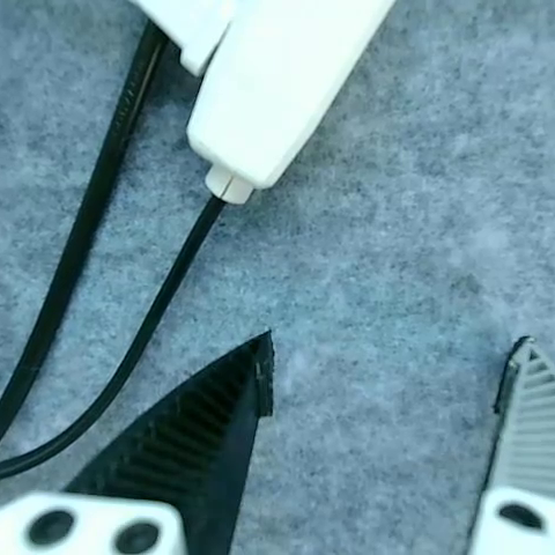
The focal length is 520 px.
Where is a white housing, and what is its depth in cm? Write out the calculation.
Pixel: (278, 81)
Edge pixels: (219, 44), (327, 111)
Size in pixels = √((327 - 219)² + (111 - 44)²) = 127 px
Real size ≈ 2.1 cm
Depth = focal length · real size / size in pixels = 520 · 2.1 / 127 = 8.6 cm
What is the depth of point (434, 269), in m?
0.119
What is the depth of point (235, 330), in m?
0.125
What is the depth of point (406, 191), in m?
0.116
